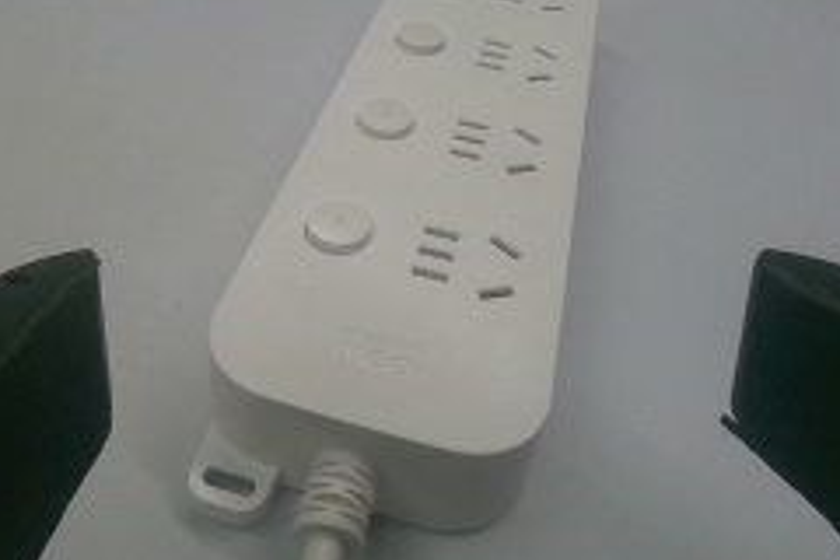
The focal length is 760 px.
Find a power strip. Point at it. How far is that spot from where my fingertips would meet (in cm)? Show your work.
Where the fingertips would meet: at (395, 282), depth ~ 11.2 cm
Power strip: at (390, 309), depth ~ 15.3 cm
Ahead = object depth - fingertip depth = 15.3 - 11.2 = 4.1 cm
Right of the fingertips ~ 0.2 cm
Down from the fingertips ~ 0.8 cm
Distance = sqrt(ahead**2 + right**2 + down**2) = sqrt(4.1**2 + 0.2**2 + 0.8**2) = 4.2 cm
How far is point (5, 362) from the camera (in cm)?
7.1
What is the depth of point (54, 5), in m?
0.285
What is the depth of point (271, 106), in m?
0.250
